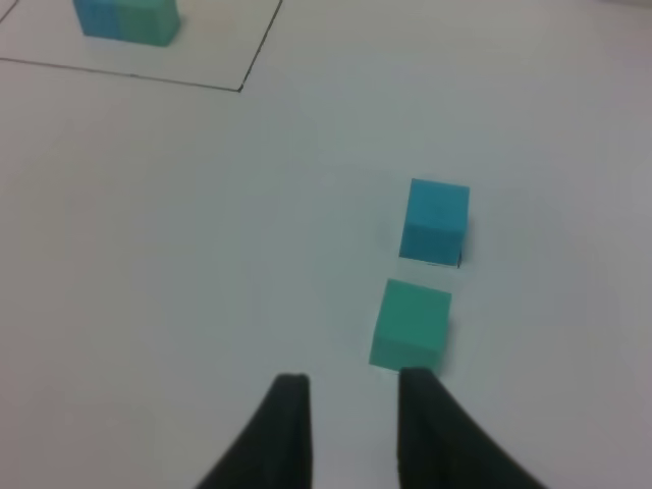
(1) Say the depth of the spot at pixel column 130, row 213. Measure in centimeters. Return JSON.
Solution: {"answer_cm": 42.8}
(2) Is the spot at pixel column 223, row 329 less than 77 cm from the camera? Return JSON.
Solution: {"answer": true}
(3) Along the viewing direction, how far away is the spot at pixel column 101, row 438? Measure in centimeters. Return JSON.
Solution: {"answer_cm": 9.3}
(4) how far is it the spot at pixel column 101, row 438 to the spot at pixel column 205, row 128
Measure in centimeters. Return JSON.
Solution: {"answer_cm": 41.4}
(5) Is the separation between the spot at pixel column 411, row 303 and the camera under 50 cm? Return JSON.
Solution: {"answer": true}
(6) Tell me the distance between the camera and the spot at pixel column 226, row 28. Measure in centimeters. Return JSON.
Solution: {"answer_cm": 56.7}
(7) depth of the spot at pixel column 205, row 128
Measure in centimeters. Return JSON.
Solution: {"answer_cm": 48.4}
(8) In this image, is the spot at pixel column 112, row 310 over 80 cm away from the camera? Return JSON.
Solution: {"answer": false}
